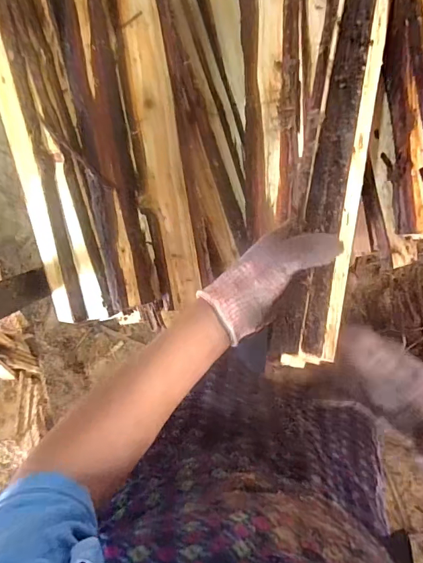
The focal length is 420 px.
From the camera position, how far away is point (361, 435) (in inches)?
28.54

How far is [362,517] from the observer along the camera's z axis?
52.0 cm

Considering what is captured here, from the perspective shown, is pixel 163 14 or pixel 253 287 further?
pixel 163 14

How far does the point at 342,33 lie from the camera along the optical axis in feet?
1.469

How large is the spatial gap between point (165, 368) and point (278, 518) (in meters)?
0.152

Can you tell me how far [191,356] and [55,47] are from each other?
439 millimetres

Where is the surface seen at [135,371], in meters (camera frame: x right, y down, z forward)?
(-0.068, 0.081, 0.369)

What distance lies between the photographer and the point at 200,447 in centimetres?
47.2

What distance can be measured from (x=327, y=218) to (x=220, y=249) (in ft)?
0.696

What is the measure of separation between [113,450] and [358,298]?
1038mm

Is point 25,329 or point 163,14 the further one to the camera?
point 25,329

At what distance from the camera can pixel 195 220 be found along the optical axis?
576mm

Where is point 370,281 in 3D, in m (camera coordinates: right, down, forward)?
(0.461, 0.002, 1.236)

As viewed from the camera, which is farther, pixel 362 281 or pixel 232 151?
pixel 362 281

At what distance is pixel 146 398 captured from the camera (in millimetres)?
370

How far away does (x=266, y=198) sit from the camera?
22.10 inches

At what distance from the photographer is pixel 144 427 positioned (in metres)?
0.371

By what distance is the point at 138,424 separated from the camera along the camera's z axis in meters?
0.367

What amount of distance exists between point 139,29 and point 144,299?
1.159 feet

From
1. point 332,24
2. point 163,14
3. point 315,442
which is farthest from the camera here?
point 315,442

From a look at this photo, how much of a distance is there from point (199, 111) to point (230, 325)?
32.2 cm

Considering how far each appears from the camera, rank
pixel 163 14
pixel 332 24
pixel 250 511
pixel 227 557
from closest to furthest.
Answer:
1. pixel 227 557
2. pixel 250 511
3. pixel 332 24
4. pixel 163 14

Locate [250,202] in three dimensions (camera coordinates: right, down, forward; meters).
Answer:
(0.052, -0.108, 0.571)
